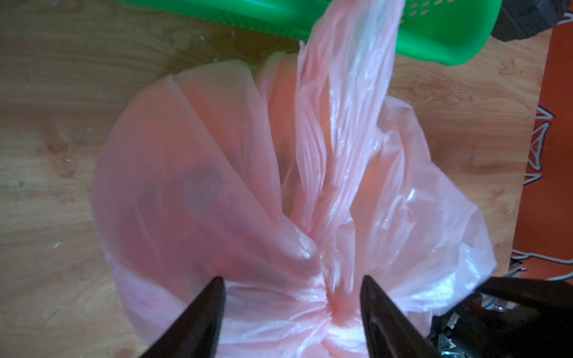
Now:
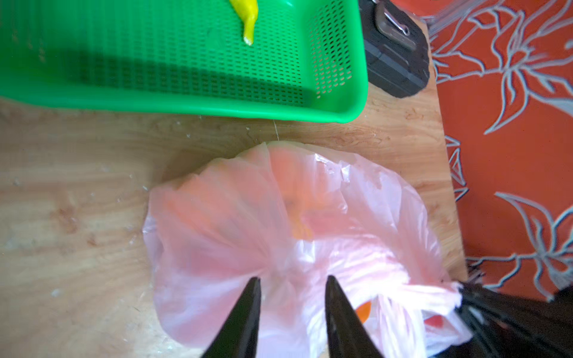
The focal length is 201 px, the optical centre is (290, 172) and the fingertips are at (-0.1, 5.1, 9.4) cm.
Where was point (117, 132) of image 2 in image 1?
[117, 40]
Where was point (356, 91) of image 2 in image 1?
[481, 17]
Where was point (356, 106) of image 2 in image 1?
[475, 40]
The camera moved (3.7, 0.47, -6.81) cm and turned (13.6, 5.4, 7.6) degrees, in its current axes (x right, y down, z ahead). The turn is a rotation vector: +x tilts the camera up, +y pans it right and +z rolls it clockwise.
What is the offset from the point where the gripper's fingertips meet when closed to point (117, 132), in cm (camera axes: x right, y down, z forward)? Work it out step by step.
Match in image 1: (117, 40)
Lens distortion: small
With the camera's turn undone = (117, 40) rotated by (-13.6, -5.4, -7.6) degrees = (90, 115)
Parallax in x = 90 - 117 = -27 px
Pixels from centre = 90 - 290 = -200 px
Depth = (focal length · move right - pixels from centre · move ahead) / parallax = (201 · 3.7 - (-200) · (-6.81)) / (-27) = (743.7 - 1362) / (-27) = -618.3 / (-27) = 22.9 cm
Right of the camera ≈ -19.8 cm
Down from the camera ≈ -4.3 cm
Offset = (right, down, depth) - fingertips = (-19.8, -4.3, 22.9) - (-0.1, 5.1, 9.4) = (-19.7, -9.4, 13.5) cm
Would the fingertips close on that exact spot? no
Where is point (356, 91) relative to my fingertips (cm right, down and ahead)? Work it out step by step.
Match in image 1: (481, 17)
Lens distortion: small
With the camera's turn undone = (481, 17) rotated by (-13.6, -5.4, -7.6) degrees = (411, 73)
Parallax in x = 411 - 356 = 55 px
Pixels from centre = 411 - 290 = 121 px
Depth = (focal length · move right - pixels from centre · move ahead) / parallax = (201 · 3.7 - 121 · (-6.81)) / 55 = (743.7 - (-824.01)) / 55 = 1567.71 / 55 = 28.5 cm
Right of the camera ≈ 9.2 cm
Down from the camera ≈ -10.7 cm
Offset = (right, down, depth) - fingertips = (9.2, -10.7, 28.5) - (-0.1, 5.1, 9.4) = (9.3, -15.8, 19.1) cm
Would the fingertips close on that exact spot? no
